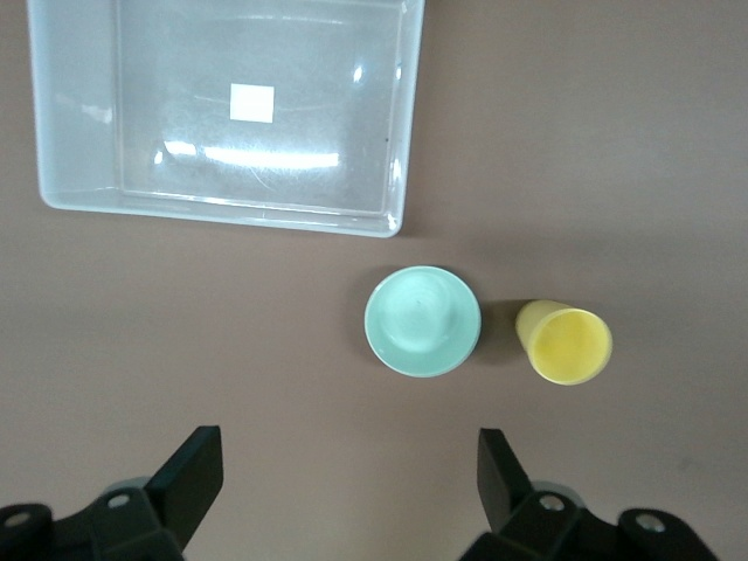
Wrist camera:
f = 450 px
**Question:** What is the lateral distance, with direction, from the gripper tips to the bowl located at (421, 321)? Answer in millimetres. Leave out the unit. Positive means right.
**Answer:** 59

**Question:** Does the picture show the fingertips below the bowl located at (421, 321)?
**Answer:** yes

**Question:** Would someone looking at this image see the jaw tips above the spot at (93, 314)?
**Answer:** no

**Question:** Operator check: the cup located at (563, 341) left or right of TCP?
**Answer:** right

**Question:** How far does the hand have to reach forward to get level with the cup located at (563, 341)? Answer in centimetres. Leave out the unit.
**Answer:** 32.2

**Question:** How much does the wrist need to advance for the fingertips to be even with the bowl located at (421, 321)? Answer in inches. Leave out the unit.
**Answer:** 13.8

